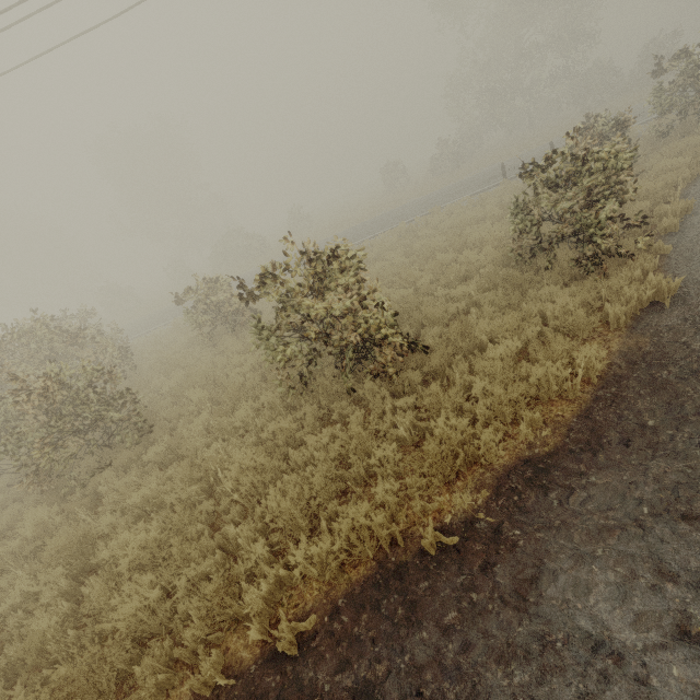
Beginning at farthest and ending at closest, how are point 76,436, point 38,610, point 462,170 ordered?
point 462,170, point 76,436, point 38,610

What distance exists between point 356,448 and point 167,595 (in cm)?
302

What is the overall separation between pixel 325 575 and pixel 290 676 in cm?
85

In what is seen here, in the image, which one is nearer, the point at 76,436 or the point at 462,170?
the point at 76,436

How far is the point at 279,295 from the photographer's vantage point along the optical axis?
17.9 ft

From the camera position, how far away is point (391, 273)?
1141 centimetres

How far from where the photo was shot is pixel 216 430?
21.5 feet

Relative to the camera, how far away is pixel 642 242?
22.2 feet

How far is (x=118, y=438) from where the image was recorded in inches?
303

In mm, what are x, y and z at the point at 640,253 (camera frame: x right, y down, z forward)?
(6028, -2009, 7266)

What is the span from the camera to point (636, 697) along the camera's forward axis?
2.38 m

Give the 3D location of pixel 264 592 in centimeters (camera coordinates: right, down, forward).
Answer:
(-89, 252, 364)

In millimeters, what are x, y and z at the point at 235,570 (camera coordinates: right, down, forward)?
(-1334, 2573, 4086)

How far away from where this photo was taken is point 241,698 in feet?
10.5

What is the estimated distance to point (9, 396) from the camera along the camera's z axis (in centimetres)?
785

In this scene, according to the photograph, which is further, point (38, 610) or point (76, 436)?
point (76, 436)

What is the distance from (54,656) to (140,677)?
147 centimetres

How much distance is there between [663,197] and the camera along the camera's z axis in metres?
8.79

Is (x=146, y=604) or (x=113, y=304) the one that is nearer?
(x=146, y=604)

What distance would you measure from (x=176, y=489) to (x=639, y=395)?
6.83 meters

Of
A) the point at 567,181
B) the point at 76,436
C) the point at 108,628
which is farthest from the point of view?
the point at 76,436
